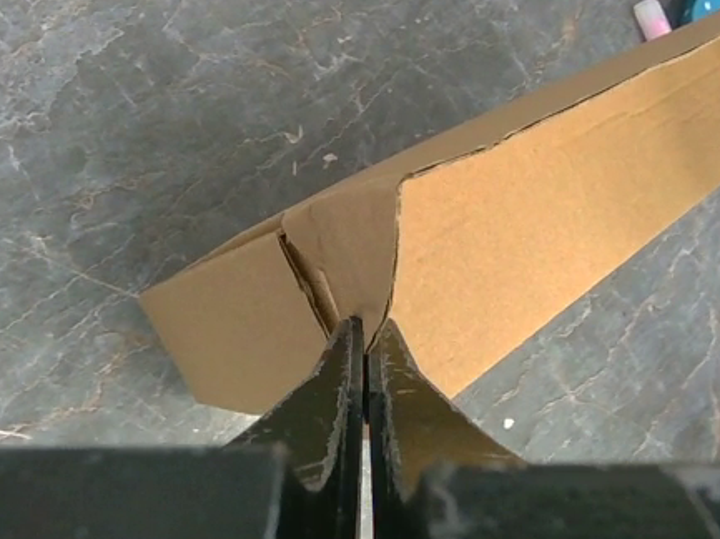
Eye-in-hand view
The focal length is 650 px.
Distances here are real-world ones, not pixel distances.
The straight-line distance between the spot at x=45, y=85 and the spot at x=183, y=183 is 8.0 centimetres.
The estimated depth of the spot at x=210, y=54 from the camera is 35.6 centimetres.
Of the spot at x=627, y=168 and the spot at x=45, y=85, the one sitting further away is the spot at x=45, y=85.
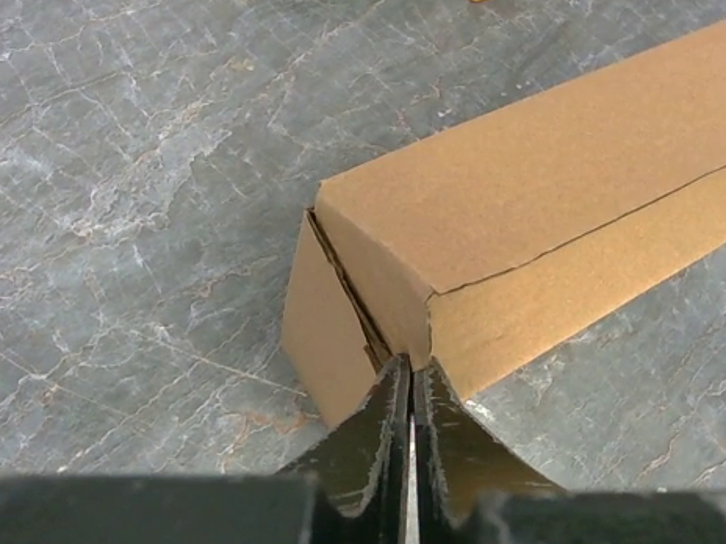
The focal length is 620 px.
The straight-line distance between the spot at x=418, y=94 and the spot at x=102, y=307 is 21.7 centimetres.
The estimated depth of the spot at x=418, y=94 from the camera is 38.1 centimetres.
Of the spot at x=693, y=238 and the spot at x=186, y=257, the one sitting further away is the spot at x=186, y=257.
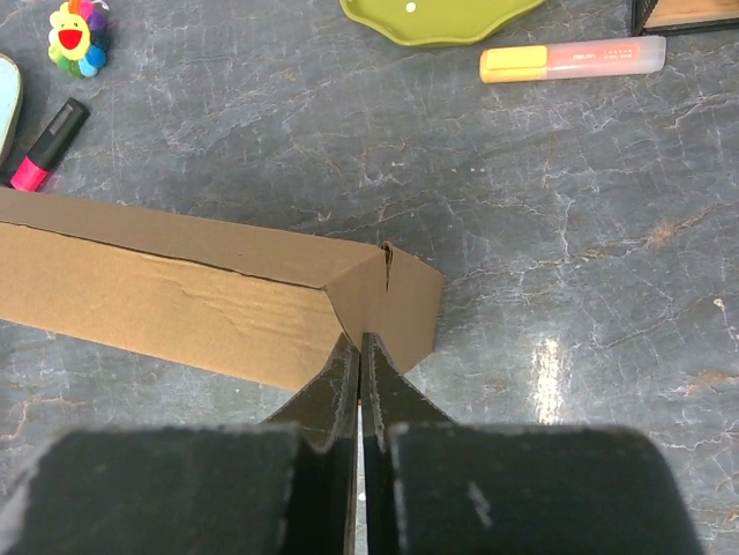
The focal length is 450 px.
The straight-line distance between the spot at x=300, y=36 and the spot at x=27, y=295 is 28.7 centimetres.
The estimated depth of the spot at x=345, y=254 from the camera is 19.1 centimetres.
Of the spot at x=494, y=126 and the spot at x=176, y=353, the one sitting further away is the spot at x=494, y=126.
